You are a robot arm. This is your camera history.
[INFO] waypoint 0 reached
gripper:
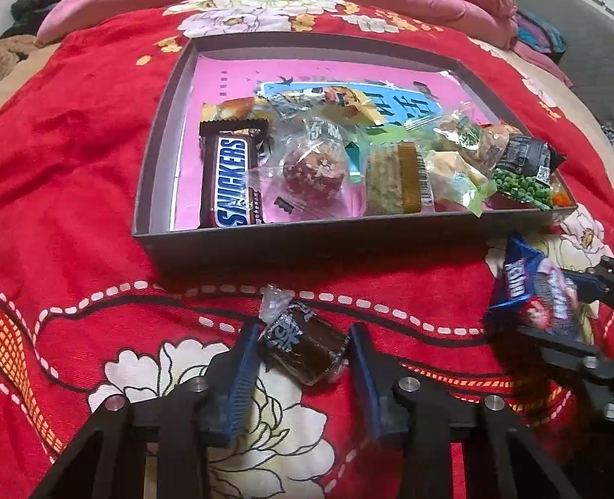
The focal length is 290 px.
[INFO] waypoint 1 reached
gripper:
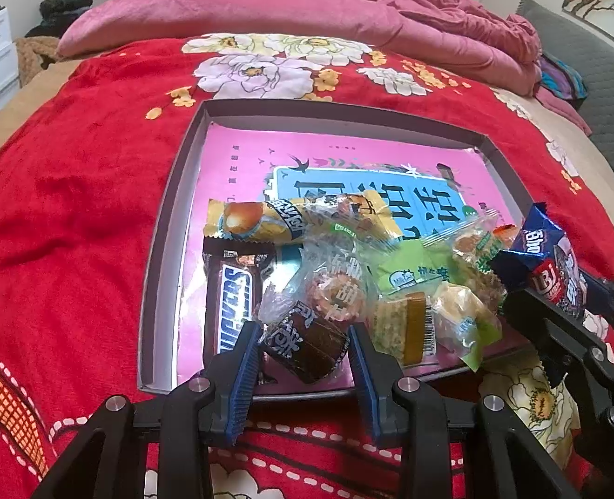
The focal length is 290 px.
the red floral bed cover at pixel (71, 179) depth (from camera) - 0.167 meters.
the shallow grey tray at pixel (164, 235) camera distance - 0.147 meters.
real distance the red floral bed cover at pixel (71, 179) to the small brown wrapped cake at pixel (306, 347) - 0.219 meters.
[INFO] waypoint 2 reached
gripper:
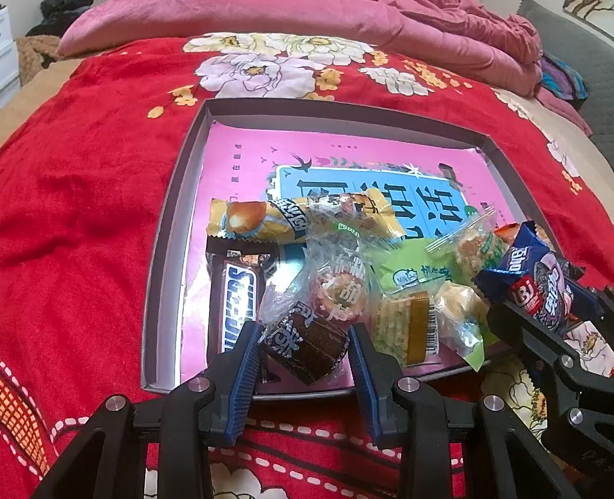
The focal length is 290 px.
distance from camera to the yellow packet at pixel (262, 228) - 0.154 meters.
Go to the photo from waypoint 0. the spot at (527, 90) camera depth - 0.331 meters.
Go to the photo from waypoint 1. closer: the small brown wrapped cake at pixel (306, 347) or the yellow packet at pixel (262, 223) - The small brown wrapped cake.
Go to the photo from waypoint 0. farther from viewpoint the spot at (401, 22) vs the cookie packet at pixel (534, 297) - The spot at (401, 22).
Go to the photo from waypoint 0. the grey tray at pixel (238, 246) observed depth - 0.113 meters.
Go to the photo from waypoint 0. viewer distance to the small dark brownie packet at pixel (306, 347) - 0.102 meters.
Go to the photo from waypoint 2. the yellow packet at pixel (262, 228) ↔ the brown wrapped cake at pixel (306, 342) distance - 0.073 meters.
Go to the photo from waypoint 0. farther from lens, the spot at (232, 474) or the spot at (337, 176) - The spot at (337, 176).
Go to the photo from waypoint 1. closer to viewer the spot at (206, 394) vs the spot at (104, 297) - The spot at (206, 394).
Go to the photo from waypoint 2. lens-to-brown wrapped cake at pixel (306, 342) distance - 0.102 meters.
